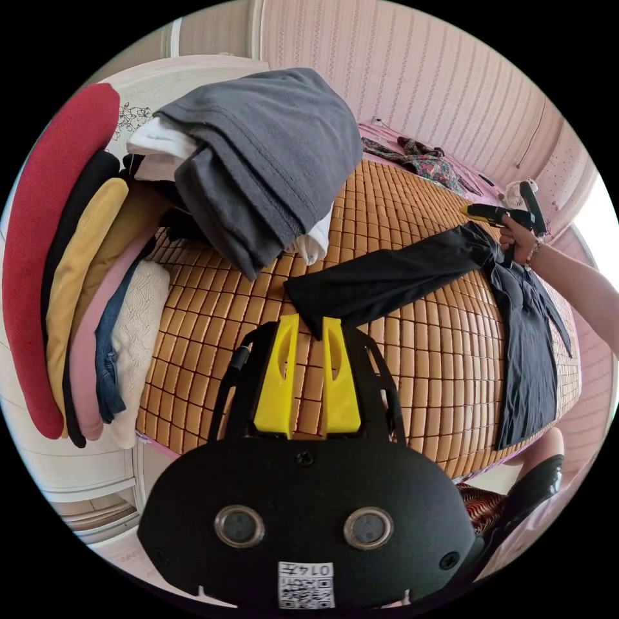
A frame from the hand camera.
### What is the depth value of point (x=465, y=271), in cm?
around 34.2 cm

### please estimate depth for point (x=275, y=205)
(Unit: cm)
around 13.2 cm

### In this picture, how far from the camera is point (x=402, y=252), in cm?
around 34.4 cm

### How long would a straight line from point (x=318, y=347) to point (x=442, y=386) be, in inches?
around 8.9 in

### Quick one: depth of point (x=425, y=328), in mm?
around 286 mm

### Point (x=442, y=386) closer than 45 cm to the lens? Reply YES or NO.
YES

